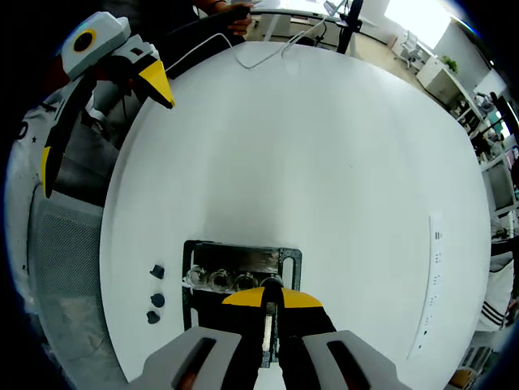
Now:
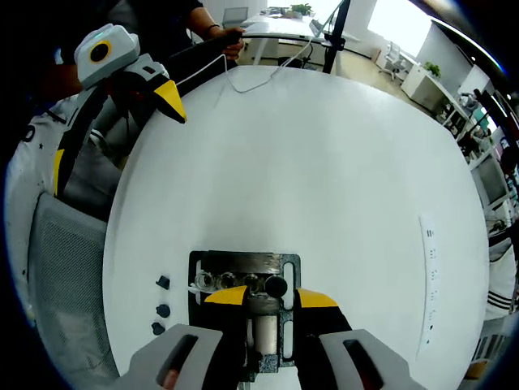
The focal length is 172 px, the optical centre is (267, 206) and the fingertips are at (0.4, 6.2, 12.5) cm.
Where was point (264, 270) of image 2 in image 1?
[261, 269]
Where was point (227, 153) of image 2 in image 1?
[228, 135]
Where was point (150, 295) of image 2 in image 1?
[144, 284]
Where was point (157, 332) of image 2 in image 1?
[152, 321]
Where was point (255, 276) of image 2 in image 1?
[250, 276]
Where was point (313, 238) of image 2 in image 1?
[317, 232]
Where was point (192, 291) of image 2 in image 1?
[185, 286]
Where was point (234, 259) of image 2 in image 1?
[230, 256]
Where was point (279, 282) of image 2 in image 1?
[275, 283]
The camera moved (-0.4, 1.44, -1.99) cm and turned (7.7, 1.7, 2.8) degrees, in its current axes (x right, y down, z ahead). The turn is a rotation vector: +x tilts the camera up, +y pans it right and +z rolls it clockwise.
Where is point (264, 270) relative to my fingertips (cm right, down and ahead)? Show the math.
Match in image 1: (261, 269)
Lens distortion: small
With the camera's turn undone = (261, 269) rotated by (-7.7, -1.7, -2.8) degrees = (259, 297)
Disparity in y = 297 - 270 = 27 px
Pixels from centre = 297 - 206 = 91 px
Depth = (focal length * move down - pixels from centre * move ahead) / disparity = (172 * 1.44 - 91 * (-1.99)) / 27 = (247.68 - (-181.09)) / 27 = 428.77 / 27 = 15.9 cm
Right of the camera ~ -0.3 cm
Down from the camera ~ 6.2 cm
From the fingertips = (right, down, depth) - fingertips = (-0.3, 6.2, 15.9) - (0.4, 6.2, 12.5) = (-0.7, 0.0, 3.4) cm
Between the fingers? no
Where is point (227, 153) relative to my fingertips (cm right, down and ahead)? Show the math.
Match in image 1: (228, 135)
Lens distortion: small
With the camera's turn undone = (228, 135) rotated by (-7.7, -1.7, -2.8) degrees = (222, 162)
Disparity in y = 162 - 153 = 9 px, too small to triangulate
Depth ~ 25.5 cm
Right of the camera ~ -6.3 cm
Down from the camera ~ -8.2 cm
From the fingertips = (right, down, depth) - fingertips = (-6.3, -8.2, 25.5) - (0.4, 6.2, 12.5) = (-6.7, -14.4, 13.0) cm
Between the fingers? no
